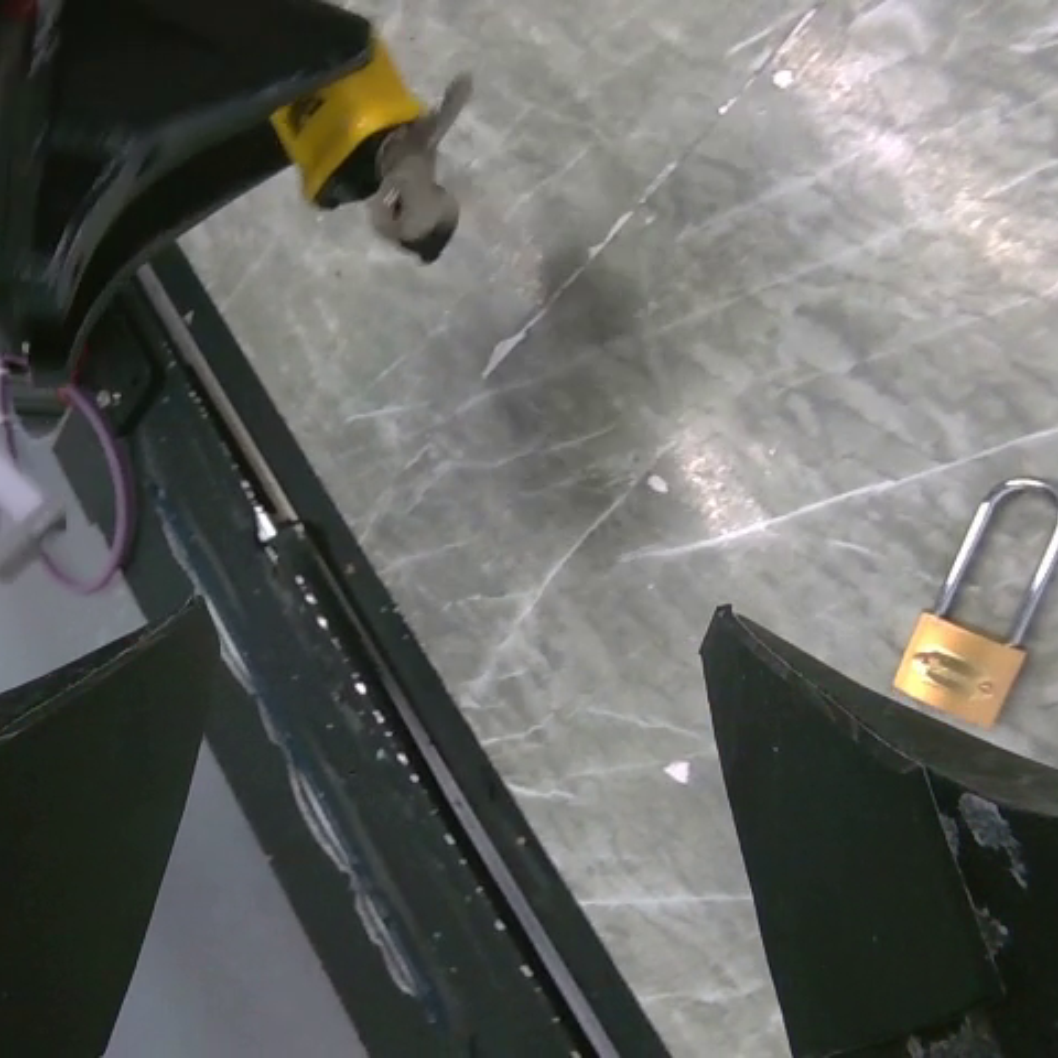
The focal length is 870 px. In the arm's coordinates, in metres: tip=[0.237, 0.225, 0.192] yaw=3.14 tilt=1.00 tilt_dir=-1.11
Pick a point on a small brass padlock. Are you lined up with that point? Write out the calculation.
Small brass padlock: at (959, 671)
Spot straight below the gripper: (781, 568)
Offset right in the picture ~ 0.056 m
Offset up in the picture ~ -0.028 m
Picture right, in the arm's axes = (cos(yaw), sin(yaw)) = (cos(3.14), sin(3.14)) = (-1.000, 0.002)
Picture up, in the arm's axes = (-sin(yaw), cos(yaw)) = (-0.002, -1.000)
Move = offset right * picture right + offset up * picture up = 0.056 * (-1.000, 0.002) + (-0.028) * (-0.002, -1.000) = (-0.056, 0.028) m
New position = tip + move = (0.237, 0.225) + (-0.056, 0.028) = (0.181, 0.253) m
Distance to move = sqrt((-0.056)**2 + 0.028**2) = 0.063 m
Lined up (within 0.02 m)? 0.063 >= 0.02, so no
